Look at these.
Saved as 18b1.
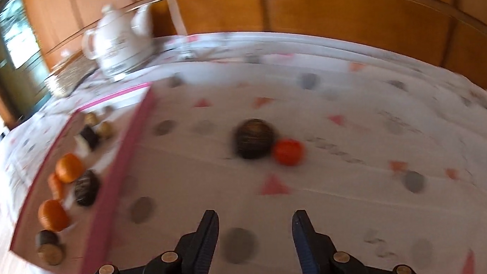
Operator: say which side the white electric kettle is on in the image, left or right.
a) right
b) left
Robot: b) left
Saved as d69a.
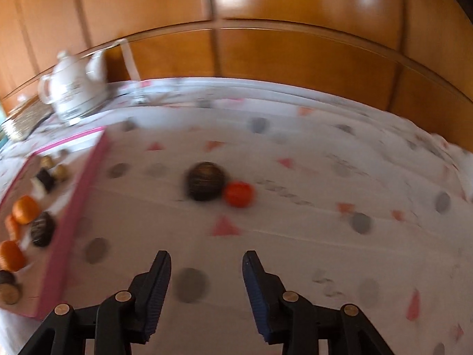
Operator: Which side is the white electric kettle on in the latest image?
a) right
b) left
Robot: b) left
